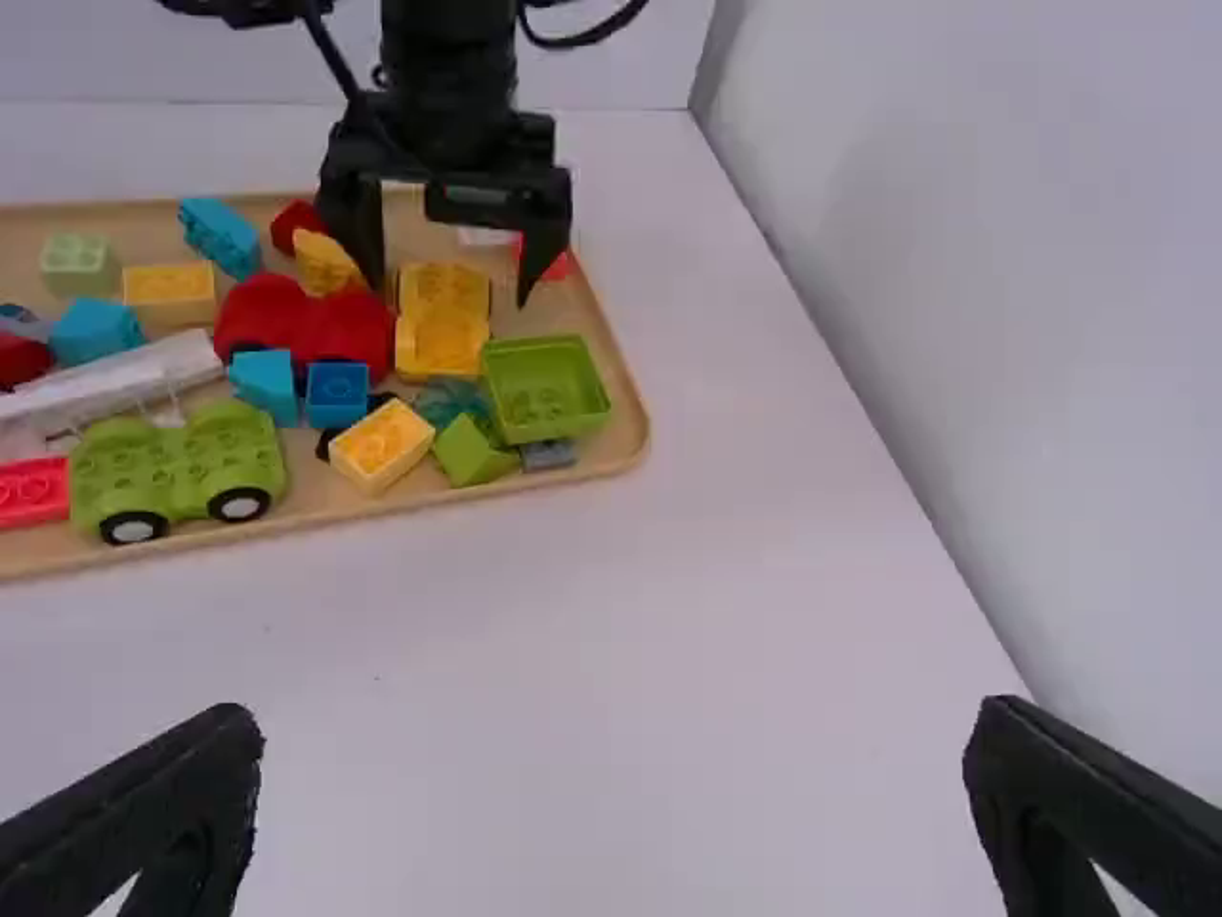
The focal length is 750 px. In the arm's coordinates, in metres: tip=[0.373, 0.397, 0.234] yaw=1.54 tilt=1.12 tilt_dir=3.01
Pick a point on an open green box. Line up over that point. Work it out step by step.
Open green box: at (545, 388)
Going straight down, the gripper lands: below the image
Offset right in the image ≈ 0.004 m
Offset up in the image ≈ 0.277 m
Image right, in the arm's axes = (cos(yaw), sin(yaw)) = (cos(1.54), sin(1.54)) = (0.031, 1.000)
Image up, in the arm's axes = (-sin(yaw), cos(yaw)) = (-1.000, 0.031)
Move = offset right * image right + offset up * image up = 0.004 * (0.031, 1.000) + 0.277 * (-1.000, 0.031) = (-0.277, 0.013) m
Target = tip + move = (0.373, 0.397) + (-0.277, 0.013) = (0.096, 0.410) m
Distance to move = sqrt((-0.277)^2 + 0.013^2) = 0.277 m
Lined up before moving (within 0.02 m)? 0.277 >= 0.02, so no
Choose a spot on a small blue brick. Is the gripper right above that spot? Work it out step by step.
Small blue brick: at (338, 396)
Going straight down, the gripper lands: below the image
Offset right in the image ≈ -0.109 m
Offset up in the image ≈ 0.256 m
Image right, in the arm's axes = (cos(yaw), sin(yaw)) = (cos(1.54), sin(1.54)) = (0.031, 1.000)
Image up, in the arm's axes = (-sin(yaw), cos(yaw)) = (-1.000, 0.031)
Move = offset right * image right + offset up * image up = -0.109 * (0.031, 1.000) + 0.256 * (-1.000, 0.031) = (-0.259, -0.101) m
Target = tip + move = (0.373, 0.397) + (-0.259, -0.101) = (0.114, 0.296) m
Distance to move = sqrt((-0.259)^2 + (-0.101)^2) = 0.278 m
Lined up (within 0.02 m)? 0.278 >= 0.02, so no
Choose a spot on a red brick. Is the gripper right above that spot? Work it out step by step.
Red brick: at (33, 490)
Going straight down, the gripper lands: below the image
Offset right in the image ≈ -0.241 m
Offset up in the image ≈ 0.184 m
Image right, in the arm's axes = (cos(yaw), sin(yaw)) = (cos(1.54), sin(1.54)) = (0.031, 1.000)
Image up, in the arm's axes = (-sin(yaw), cos(yaw)) = (-1.000, 0.031)
Move = offset right * image right + offset up * image up = -0.241 * (0.031, 1.000) + 0.184 * (-1.000, 0.031) = (-0.191, -0.235) m
Target = tip + move = (0.373, 0.397) + (-0.191, -0.235) = (0.182, 0.162) m
Distance to move = sqrt((-0.191)^2 + (-0.235)^2) = 0.303 m
Lined up (within 0.02 m)? 0.303 >= 0.02, so no
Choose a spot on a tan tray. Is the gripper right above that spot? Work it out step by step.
Tan tray: at (629, 426)
Going straight down, the gripper lands: below the image
Offset right in the image ≈ 0.061 m
Offset up in the image ≈ 0.280 m
Image right, in the arm's axes = (cos(yaw), sin(yaw)) = (cos(1.54), sin(1.54)) = (0.031, 1.000)
Image up, in the arm's axes = (-sin(yaw), cos(yaw)) = (-1.000, 0.031)
Move = offset right * image right + offset up * image up = 0.061 * (0.031, 1.000) + 0.280 * (-1.000, 0.031) = (-0.278, 0.070) m
Target = tip + move = (0.373, 0.397) + (-0.278, 0.070) = (0.095, 0.467) m
Distance to move = sqrt((-0.278)^2 + 0.070^2) = 0.287 m
Lined up (within 0.02 m)? 0.287 >= 0.02, so no
